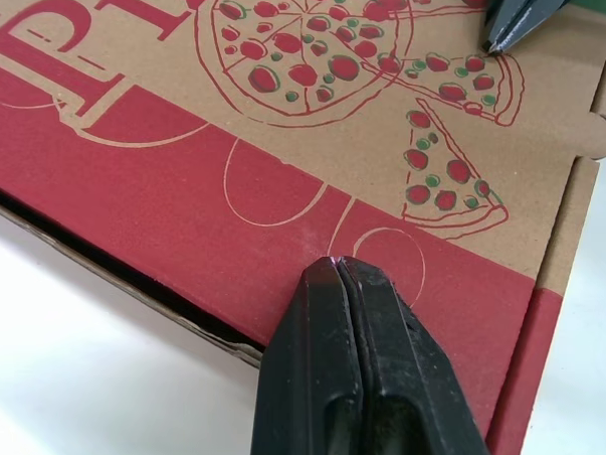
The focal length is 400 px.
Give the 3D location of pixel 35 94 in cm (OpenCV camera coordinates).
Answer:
(-8.5, -4.2, 12.4)

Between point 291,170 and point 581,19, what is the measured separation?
5.18 inches

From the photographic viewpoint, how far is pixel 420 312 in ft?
0.321

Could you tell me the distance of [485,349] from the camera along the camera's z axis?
93 mm

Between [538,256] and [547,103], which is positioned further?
[547,103]

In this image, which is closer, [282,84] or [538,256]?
[538,256]

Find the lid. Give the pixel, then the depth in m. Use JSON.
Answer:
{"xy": [281, 207], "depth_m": 0.110}

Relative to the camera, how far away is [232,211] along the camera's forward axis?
0.356 feet

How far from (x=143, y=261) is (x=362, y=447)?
0.226ft

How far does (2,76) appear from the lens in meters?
0.127

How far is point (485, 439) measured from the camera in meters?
0.085

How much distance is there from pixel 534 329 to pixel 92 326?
0.422ft

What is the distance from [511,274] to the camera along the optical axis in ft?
0.338

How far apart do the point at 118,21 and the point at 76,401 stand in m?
0.129

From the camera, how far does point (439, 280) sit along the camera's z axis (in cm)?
10.2

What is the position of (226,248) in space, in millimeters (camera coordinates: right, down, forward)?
(-20, 5, 103)

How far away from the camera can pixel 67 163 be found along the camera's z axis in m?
0.113
